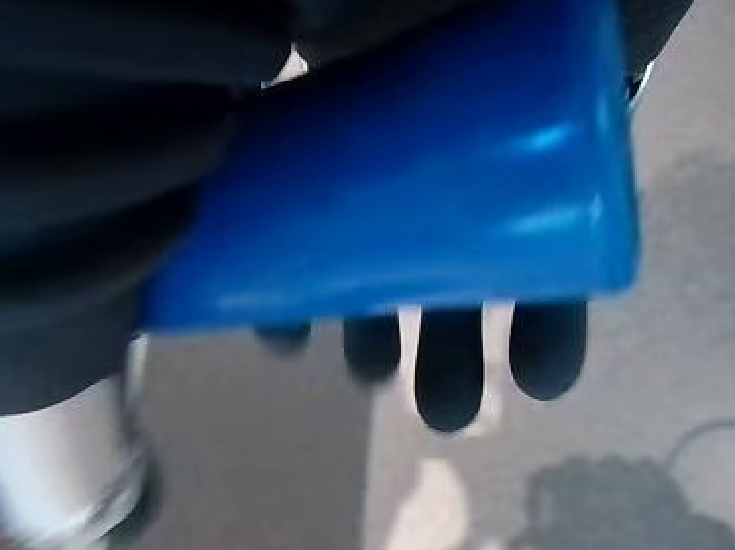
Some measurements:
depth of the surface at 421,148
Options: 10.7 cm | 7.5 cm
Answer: 7.5 cm
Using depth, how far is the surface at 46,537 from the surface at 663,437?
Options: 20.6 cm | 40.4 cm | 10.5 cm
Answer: 40.4 cm
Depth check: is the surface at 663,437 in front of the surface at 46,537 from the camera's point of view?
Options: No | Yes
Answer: No
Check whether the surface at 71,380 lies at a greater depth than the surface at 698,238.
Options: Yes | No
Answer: No
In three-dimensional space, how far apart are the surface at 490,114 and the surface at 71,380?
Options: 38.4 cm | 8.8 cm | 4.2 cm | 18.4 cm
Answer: 8.8 cm
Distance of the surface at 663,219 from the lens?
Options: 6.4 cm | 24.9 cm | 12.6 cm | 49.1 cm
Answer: 49.1 cm
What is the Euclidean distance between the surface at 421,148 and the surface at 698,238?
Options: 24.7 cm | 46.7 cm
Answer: 46.7 cm
